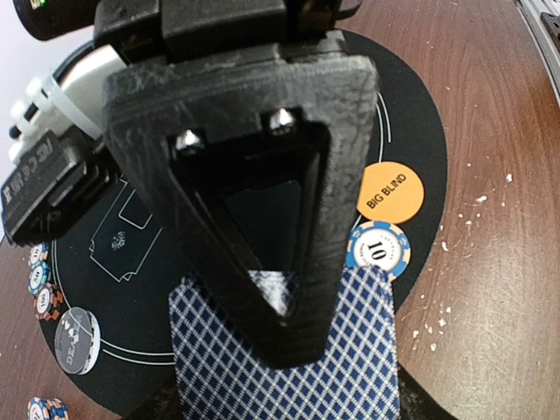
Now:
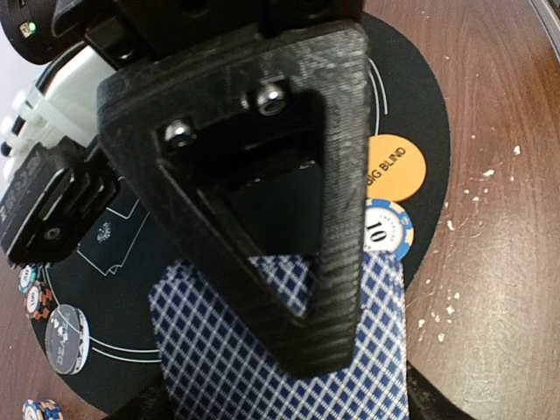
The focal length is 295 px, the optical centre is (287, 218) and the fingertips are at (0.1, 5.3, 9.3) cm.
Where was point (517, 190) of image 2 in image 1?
[507, 214]
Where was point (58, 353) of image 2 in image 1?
[67, 354]
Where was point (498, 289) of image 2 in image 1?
[486, 304]
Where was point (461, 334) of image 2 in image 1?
[452, 345]
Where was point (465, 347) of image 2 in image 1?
[455, 356]
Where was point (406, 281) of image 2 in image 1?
[400, 294]
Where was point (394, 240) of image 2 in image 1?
[392, 258]
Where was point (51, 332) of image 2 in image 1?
[61, 333]
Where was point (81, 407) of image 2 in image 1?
[89, 406]
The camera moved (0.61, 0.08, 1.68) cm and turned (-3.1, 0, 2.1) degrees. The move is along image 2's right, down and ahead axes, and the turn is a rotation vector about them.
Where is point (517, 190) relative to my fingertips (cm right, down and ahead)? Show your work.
Match in image 1: (507, 214)
Lens distortion: too large to triangulate
Estimated depth ~ 14.3 cm
Right of the camera ~ 14.1 cm
Down from the camera ~ -1.7 cm
From the fingertips = (right, down, depth) - fingertips = (14.1, -1.7, 14.3) - (0.1, 5.3, 9.3) = (14.0, -7.0, 5.0) cm
Between the fingers? no
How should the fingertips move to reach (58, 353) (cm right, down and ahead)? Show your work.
Match in image 1: (67, 354)
Lens distortion: too large to triangulate
Estimated depth ~ 17.9 cm
Right of the camera ~ -19.4 cm
Down from the camera ~ 11.5 cm
From the fingertips = (right, down, depth) - fingertips = (-19.4, 11.5, 17.9) - (0.1, 5.3, 9.3) = (-19.5, 6.2, 8.6) cm
Between the fingers? no
